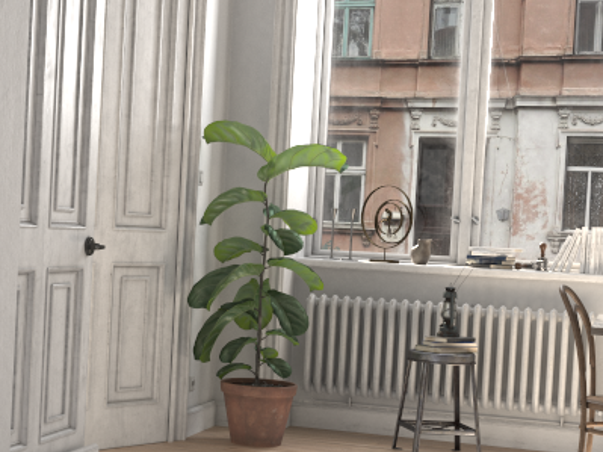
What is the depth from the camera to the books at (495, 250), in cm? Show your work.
Opposite edges: (468, 249), (522, 250)
Physical size across the view ≈ 29.1 cm
Size in pixels = sqrt((522 - 468)^2 + (250 - 249)^2) = 54 px
Focal length ≈ 1340 px
Depth = focal length * physical size / size in pixels = 1340 * 29.1 / 54 = 722.1 cm
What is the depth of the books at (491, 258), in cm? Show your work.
Opposite edges: (466, 258), (514, 261)
Physical size across the view ≈ 25.6 cm
Size in pixels = sqrt((514 - 466)^2 + (261 - 258)^2) = 48 px
Depth = focal length * physical size / size in pixels = 1340 * 25.6 / 48 = 714.7 cm
